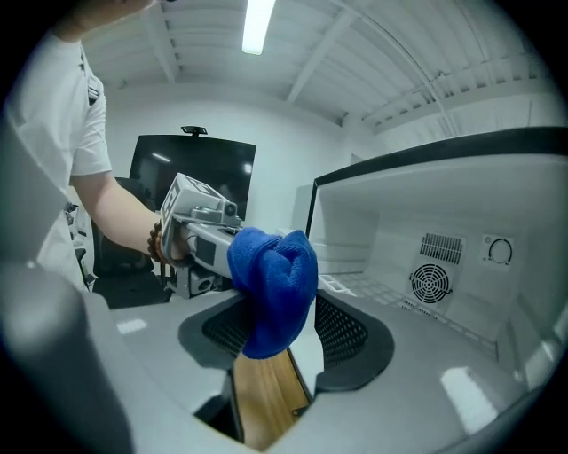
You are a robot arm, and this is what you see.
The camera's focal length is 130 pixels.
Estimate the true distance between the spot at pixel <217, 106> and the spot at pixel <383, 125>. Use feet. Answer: 8.4
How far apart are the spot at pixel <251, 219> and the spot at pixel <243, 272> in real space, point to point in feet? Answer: 5.2
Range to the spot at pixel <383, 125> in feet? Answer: 5.4
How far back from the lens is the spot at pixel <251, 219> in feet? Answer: 5.3
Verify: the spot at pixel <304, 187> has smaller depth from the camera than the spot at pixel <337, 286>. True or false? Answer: False
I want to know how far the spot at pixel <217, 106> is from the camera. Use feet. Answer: 4.3
